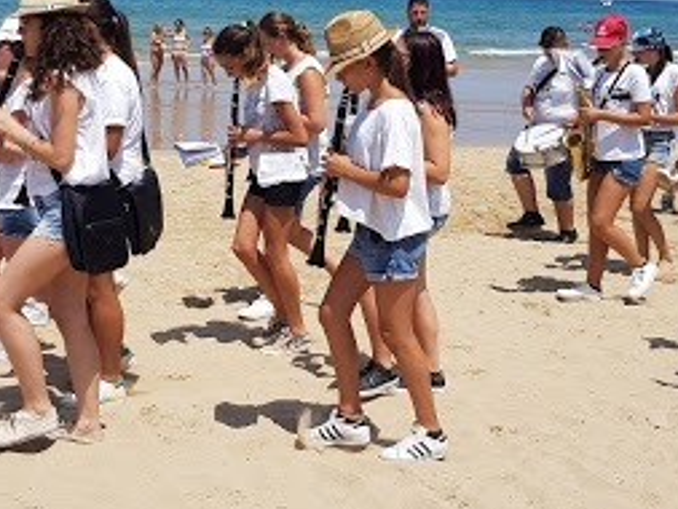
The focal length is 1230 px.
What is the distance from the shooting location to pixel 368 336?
20.0 feet

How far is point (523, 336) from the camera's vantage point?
688 centimetres

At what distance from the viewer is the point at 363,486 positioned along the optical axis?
4591mm

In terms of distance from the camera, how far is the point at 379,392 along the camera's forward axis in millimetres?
5707

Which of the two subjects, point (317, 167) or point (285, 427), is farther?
point (317, 167)

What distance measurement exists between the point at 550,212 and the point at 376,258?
6.56 meters

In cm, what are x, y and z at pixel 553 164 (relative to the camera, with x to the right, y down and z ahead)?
(164, -69, 935)

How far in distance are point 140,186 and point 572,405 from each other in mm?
2216

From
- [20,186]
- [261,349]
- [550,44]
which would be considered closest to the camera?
[20,186]

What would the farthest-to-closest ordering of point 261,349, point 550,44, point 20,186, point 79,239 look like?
1. point 550,44
2. point 261,349
3. point 20,186
4. point 79,239

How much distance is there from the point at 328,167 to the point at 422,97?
3.12 feet

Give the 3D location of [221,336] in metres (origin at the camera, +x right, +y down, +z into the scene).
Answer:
(-0.64, 0.44, 6.74)

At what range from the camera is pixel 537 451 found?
505cm

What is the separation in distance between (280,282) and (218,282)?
1797 mm

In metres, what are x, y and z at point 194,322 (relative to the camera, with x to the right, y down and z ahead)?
(-0.82, 0.38, 7.02)

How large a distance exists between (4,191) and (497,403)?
243cm

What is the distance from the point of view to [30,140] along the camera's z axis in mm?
4354

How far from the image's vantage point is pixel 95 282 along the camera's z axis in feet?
16.9

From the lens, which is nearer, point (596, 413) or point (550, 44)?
point (596, 413)

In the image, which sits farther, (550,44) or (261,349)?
(550,44)

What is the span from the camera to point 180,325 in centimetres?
696

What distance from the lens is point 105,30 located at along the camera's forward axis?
5.34m

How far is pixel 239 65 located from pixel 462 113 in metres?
16.7
